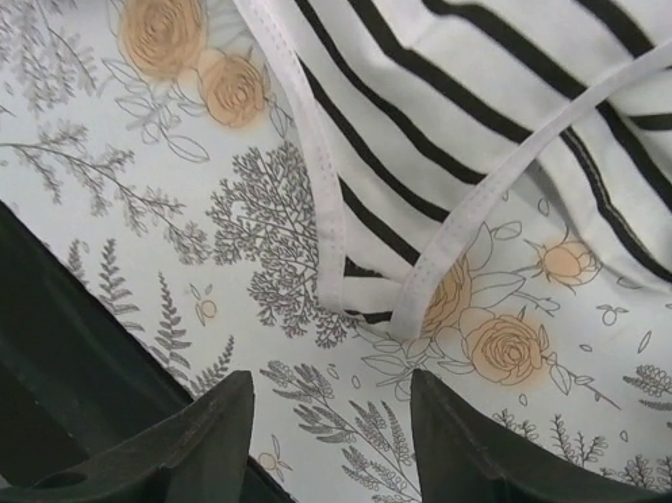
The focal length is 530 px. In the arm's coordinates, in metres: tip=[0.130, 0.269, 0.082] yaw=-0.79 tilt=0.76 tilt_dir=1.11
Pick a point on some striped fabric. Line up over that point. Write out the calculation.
Striped fabric: pixel (430, 92)
Spot straight below the gripper: (382, 338)
Error right in the image ~ 0.022 m
Error up in the image ~ 0.081 m
Image right, in the arm's axes = (cos(yaw), sin(yaw)) = (cos(-0.79), sin(-0.79)) = (0.704, -0.710)
Image up, in the arm's axes = (-sin(yaw), cos(yaw)) = (0.710, 0.704)
Move = error right * image right + error up * image up = 0.022 * (0.704, -0.710) + 0.081 * (0.710, 0.704) = (0.073, 0.041) m
New position = tip + move = (0.130, 0.269) + (0.073, 0.041) = (0.203, 0.310) m
Distance to move = sqrt(0.073**2 + 0.041**2) = 0.084 m
Lined up before moving (within 0.02 m)? 0.084 >= 0.02, so no
